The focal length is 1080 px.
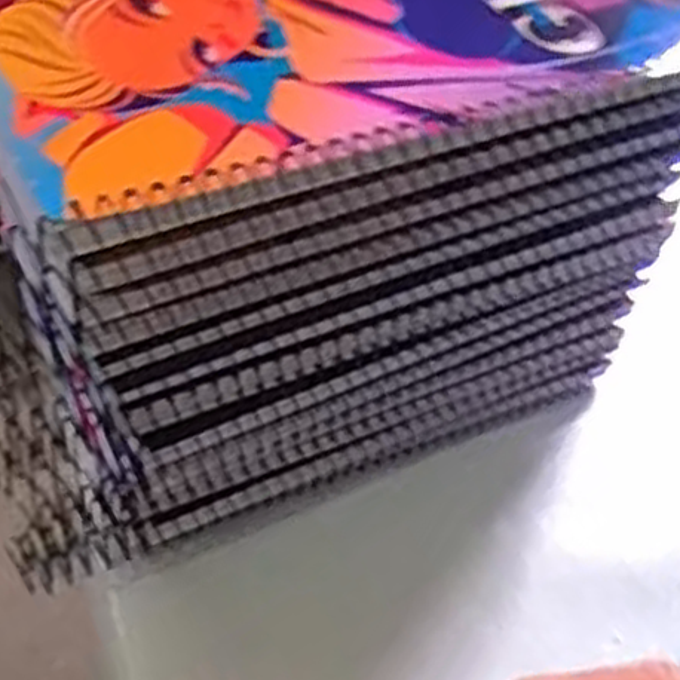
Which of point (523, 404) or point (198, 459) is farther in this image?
point (523, 404)

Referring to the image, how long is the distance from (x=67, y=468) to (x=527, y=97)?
0.541 ft

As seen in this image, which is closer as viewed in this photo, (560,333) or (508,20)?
(508,20)

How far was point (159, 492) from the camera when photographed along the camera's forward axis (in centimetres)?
33.2

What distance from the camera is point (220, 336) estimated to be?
290 millimetres

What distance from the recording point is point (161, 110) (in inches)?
10.23

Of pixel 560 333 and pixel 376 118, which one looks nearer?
pixel 376 118

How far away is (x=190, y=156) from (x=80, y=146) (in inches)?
1.00

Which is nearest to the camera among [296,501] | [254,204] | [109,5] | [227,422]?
[254,204]

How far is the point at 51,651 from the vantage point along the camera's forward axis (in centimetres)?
110.7

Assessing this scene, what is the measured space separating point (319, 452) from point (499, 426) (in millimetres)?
82

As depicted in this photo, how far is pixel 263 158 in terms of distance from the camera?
0.254 metres

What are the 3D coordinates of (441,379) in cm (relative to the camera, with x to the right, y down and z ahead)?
(3.5, 1.4, 37.1)

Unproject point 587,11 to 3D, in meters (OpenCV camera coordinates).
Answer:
(0.071, -0.095, 0.308)

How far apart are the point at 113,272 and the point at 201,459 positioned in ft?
0.314

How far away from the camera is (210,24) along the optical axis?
28.4 centimetres

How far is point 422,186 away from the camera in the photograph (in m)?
0.280

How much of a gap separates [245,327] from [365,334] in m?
0.044

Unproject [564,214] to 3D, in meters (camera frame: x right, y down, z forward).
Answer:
(0.069, -0.038, 0.329)

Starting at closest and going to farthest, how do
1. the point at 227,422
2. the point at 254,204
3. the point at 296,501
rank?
the point at 254,204, the point at 227,422, the point at 296,501

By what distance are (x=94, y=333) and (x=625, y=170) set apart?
165mm

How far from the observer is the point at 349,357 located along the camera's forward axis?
32.9 cm

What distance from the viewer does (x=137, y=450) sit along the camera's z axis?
318 millimetres
